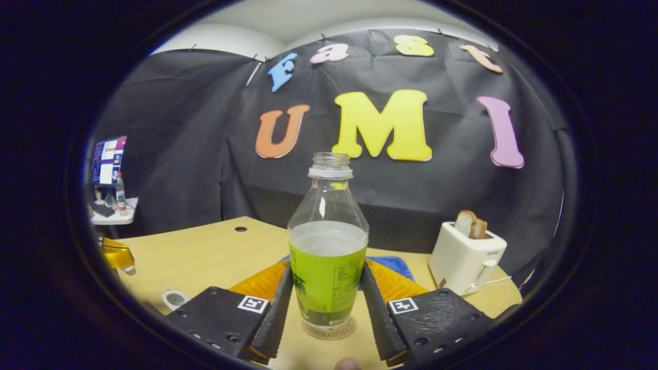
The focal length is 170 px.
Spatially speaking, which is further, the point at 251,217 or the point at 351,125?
the point at 251,217

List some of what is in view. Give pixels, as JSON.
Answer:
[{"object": "toaster", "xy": [465, 257]}, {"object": "water bottle", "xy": [328, 241]}, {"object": "teapot", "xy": [175, 298]}]

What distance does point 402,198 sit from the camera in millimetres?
484

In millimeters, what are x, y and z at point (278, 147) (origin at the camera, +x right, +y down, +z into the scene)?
(-251, -226, 737)

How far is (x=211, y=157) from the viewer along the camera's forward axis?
0.841 m

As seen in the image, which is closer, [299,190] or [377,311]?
[377,311]

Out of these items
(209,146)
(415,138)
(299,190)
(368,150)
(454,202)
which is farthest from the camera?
(209,146)

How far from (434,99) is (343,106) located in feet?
1.201

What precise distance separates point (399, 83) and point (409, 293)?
2.374 ft

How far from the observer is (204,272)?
0.278 metres

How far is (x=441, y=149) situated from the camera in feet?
1.394

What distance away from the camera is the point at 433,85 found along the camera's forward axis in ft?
1.370

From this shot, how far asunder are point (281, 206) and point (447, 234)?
63.9cm

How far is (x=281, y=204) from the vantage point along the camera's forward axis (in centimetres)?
70.3

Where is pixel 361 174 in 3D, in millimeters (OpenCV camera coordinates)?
(103, -56, 550)

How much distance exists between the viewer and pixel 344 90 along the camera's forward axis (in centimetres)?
59.3

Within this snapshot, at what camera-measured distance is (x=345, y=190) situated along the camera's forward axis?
0.382 ft

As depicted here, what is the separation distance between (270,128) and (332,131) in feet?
1.278
